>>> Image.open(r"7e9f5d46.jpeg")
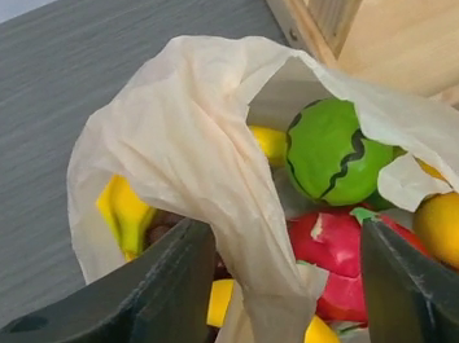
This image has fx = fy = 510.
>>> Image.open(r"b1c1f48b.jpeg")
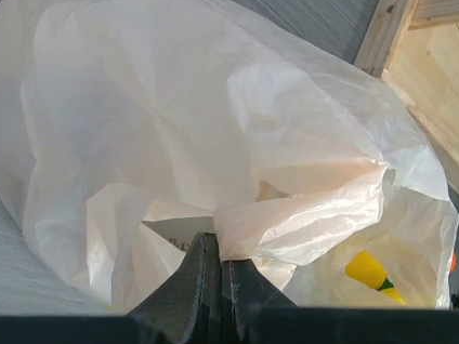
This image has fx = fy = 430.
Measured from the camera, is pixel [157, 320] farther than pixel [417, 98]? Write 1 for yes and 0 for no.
0
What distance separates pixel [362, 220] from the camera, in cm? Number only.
13.4
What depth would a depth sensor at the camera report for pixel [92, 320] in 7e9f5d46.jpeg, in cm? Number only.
8.0
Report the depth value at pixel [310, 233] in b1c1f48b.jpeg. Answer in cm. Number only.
12.5
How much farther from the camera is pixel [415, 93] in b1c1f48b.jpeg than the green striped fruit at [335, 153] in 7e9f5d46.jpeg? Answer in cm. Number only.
30.7
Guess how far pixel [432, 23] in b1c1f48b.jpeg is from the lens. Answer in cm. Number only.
53.1
